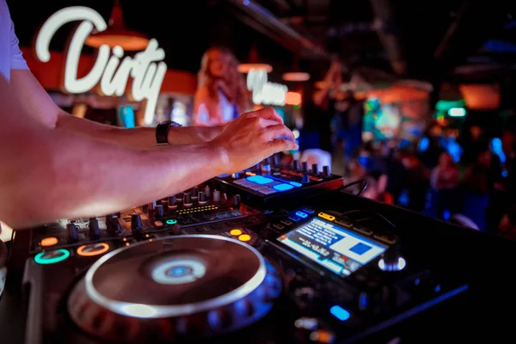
the cursive neon lettering at (x=105, y=61) long side = 3 feet
